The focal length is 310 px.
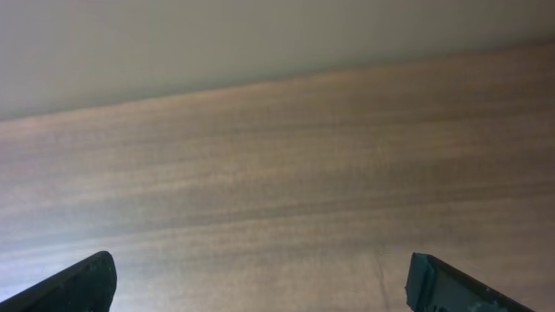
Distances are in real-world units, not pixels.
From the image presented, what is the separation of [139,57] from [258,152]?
23.3 centimetres

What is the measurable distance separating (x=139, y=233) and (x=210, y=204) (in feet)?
0.280

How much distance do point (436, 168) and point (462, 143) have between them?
0.056m

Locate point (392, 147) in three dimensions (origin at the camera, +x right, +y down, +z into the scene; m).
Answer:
(0.143, -0.010, 0.389)

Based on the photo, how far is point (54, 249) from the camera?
336 mm

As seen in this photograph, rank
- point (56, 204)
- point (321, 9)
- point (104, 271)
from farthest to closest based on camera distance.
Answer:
point (321, 9), point (56, 204), point (104, 271)

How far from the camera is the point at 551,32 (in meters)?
0.505

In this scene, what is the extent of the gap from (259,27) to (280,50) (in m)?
0.051

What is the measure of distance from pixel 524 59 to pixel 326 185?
0.381 meters

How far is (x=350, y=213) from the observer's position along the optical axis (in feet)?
1.110

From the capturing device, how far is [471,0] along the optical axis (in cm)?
44.5

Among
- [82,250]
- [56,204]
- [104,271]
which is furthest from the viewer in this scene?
[56,204]

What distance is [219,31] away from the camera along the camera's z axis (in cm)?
43.3

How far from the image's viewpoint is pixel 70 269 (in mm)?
75

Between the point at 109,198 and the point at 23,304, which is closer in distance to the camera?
the point at 23,304

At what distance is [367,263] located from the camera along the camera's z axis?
30.4 centimetres

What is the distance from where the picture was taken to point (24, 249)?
1.112 feet

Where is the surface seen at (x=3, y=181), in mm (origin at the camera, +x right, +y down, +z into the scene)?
(-375, 34, 405)

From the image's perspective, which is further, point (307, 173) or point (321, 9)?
point (321, 9)

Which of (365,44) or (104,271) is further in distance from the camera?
(365,44)

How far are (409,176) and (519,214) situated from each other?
0.359 ft

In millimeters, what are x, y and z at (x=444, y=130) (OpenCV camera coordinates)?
(213, -32, 401)

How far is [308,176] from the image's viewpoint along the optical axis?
0.372 m
